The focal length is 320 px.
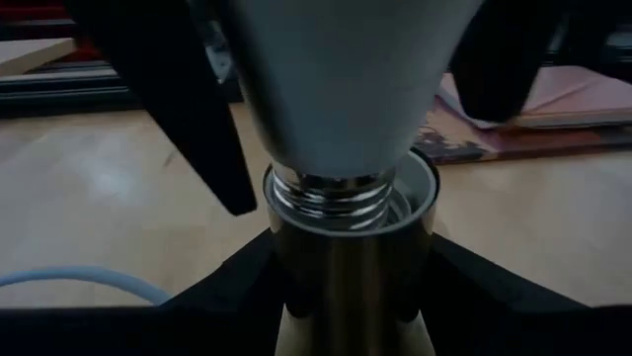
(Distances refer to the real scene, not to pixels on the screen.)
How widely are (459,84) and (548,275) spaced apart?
4.84 inches

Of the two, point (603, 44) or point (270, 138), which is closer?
point (270, 138)

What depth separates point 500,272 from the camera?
0.228 ft

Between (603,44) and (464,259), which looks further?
(603,44)

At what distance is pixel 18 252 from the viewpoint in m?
0.166

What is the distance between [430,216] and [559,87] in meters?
0.302

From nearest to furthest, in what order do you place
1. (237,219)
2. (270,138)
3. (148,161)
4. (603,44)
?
(270,138) < (237,219) < (148,161) < (603,44)

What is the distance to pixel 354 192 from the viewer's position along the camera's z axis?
0.066 meters

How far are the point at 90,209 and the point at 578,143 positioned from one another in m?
0.332

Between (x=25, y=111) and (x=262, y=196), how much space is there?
0.292 m

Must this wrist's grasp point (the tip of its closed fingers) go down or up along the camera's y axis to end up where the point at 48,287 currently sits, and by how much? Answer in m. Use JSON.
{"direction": "down", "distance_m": 0.030}

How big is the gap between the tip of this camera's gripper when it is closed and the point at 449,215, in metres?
0.096

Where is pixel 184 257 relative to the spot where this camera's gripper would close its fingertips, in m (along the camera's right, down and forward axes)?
(-0.078, 0.020, 0.052)

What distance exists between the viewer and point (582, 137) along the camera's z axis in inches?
9.21

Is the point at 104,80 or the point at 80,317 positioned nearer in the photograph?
the point at 80,317

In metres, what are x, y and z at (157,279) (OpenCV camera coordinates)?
(-0.076, 0.046, 0.149)

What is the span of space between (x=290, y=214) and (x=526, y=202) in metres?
0.174

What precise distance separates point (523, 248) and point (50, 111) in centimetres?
41.7

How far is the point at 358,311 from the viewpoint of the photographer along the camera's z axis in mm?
79

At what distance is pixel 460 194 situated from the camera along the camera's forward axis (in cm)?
19.6

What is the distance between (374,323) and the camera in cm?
8.3

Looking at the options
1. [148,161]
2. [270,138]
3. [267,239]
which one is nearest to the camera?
[270,138]

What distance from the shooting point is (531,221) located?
0.572 feet

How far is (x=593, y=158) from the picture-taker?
0.733 ft

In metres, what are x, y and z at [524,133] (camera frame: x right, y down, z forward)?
(0.155, -0.035, 0.239)

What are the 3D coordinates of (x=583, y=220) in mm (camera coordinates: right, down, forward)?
(145, 21, 174)

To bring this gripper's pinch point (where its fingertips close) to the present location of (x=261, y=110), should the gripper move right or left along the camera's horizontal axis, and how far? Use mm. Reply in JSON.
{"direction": "left", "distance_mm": 20}
